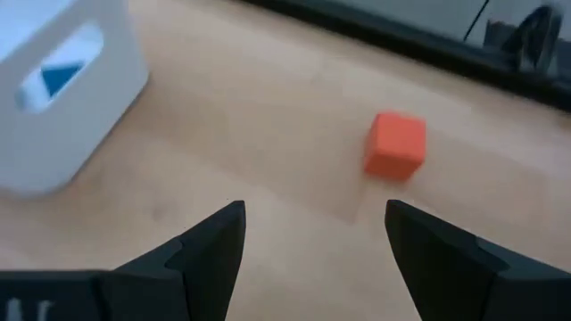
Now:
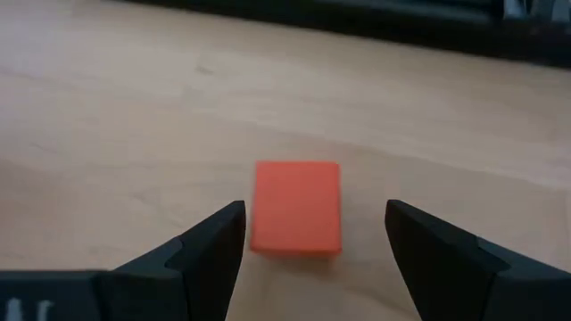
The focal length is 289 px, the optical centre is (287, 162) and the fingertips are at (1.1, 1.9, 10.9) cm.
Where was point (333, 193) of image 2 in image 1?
[421, 135]
